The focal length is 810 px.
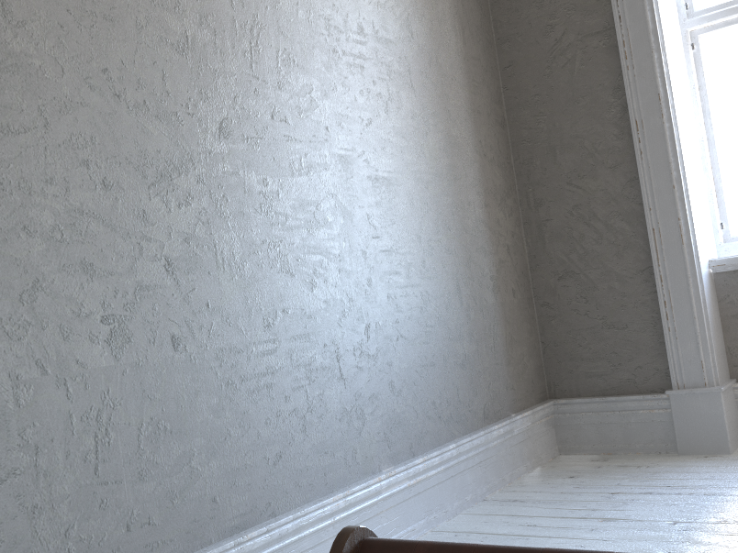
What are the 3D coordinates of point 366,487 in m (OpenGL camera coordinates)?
(-0.01, -0.75, -2.88)

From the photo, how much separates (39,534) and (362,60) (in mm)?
2164

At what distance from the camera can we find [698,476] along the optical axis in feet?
11.3

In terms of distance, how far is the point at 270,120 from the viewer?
279 centimetres

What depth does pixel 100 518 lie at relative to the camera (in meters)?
2.05

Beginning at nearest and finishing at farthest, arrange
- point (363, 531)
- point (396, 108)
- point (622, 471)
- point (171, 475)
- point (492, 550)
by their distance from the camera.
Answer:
point (492, 550) < point (363, 531) < point (171, 475) < point (396, 108) < point (622, 471)

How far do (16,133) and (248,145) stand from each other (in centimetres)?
83

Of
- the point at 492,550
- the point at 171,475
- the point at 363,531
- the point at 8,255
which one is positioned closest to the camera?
the point at 492,550

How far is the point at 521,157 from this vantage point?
4323 millimetres

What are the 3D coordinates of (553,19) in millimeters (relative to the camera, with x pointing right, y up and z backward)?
(956, 1328, -4183)

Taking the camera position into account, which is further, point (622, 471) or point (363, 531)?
point (622, 471)

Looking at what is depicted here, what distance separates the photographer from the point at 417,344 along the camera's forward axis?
335 cm

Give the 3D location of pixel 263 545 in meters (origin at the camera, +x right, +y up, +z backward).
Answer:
(-0.31, -0.80, -2.44)

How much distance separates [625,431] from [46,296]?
3.00 metres

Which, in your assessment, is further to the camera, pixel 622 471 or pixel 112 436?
pixel 622 471

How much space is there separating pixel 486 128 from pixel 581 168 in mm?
522

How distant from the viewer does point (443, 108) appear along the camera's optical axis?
381 centimetres

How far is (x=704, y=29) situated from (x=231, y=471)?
3290mm

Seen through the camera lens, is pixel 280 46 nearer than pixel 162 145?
No

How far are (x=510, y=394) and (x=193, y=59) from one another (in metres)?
2.27

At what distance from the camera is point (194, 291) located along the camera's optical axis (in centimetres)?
241

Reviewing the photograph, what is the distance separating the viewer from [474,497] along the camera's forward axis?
3.50 meters

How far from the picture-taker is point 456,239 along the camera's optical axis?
12.3ft
